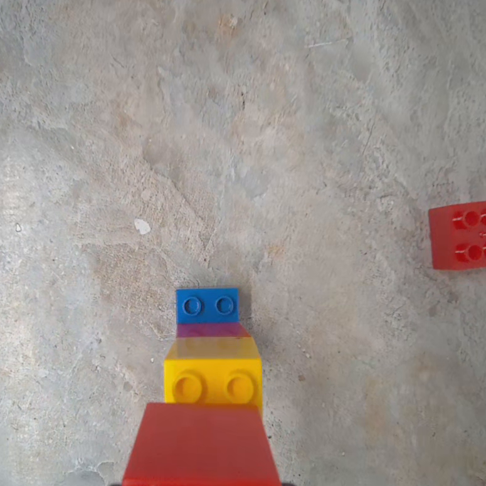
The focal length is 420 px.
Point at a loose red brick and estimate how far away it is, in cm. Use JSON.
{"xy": [476, 232], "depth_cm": 22.1}
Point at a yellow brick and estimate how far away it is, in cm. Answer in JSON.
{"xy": [212, 382], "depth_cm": 12.9}
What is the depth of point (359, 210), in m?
0.237
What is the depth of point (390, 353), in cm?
23.9
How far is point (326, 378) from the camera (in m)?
0.238
